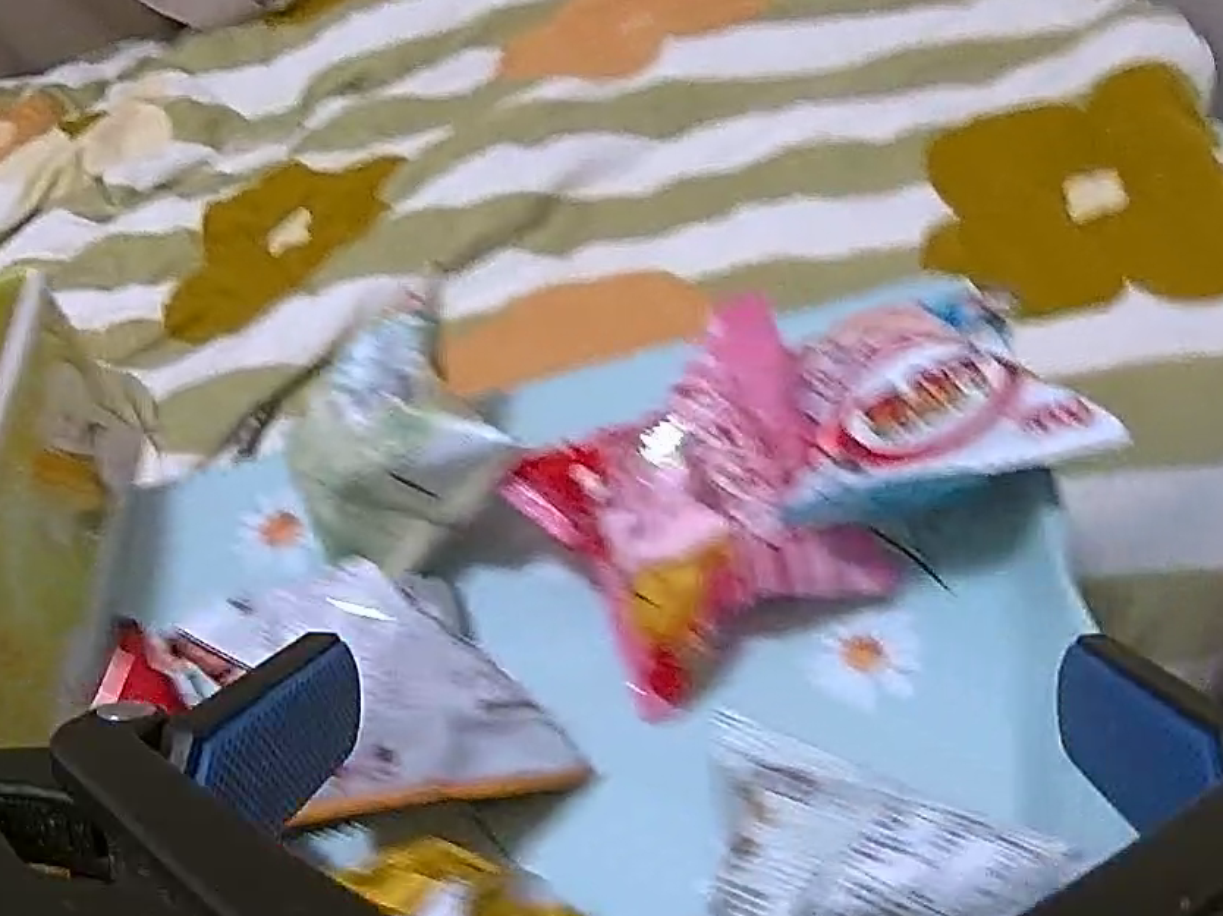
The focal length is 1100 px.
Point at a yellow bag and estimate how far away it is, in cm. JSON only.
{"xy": [446, 890], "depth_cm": 26.3}
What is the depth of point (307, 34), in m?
1.179
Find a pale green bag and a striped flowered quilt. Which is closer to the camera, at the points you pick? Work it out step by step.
Pale green bag: at (392, 437), depth ~ 39.4 cm
Striped flowered quilt: at (685, 100), depth ~ 96.0 cm
Depths: 39.4 < 96.0
Closer to the camera: pale green bag
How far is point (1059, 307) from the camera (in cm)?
71.3
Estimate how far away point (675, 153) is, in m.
0.923
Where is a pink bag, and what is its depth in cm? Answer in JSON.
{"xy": [685, 551], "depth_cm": 36.2}
